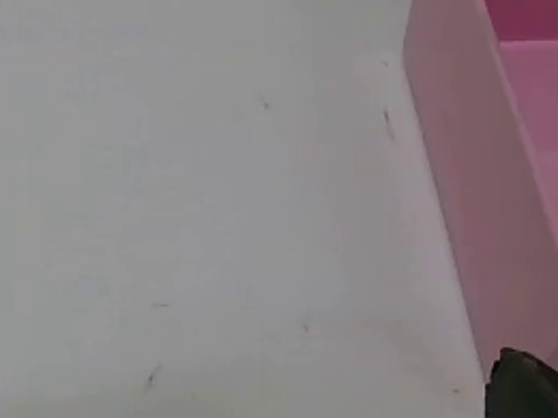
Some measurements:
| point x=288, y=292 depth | 26.8 cm |
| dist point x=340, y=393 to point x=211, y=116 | 12.1 cm |
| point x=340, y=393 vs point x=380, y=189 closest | point x=340, y=393 |
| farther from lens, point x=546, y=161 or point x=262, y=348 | point x=546, y=161 |
